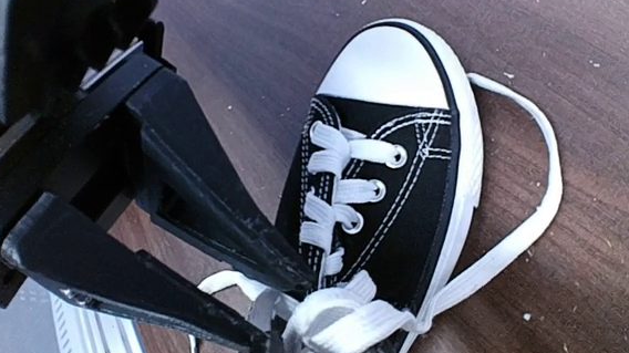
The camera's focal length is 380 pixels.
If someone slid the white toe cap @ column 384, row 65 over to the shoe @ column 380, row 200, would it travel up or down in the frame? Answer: down
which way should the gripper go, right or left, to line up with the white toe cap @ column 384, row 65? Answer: right
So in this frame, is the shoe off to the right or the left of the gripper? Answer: right
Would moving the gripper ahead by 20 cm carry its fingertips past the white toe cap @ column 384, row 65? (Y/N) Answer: Y
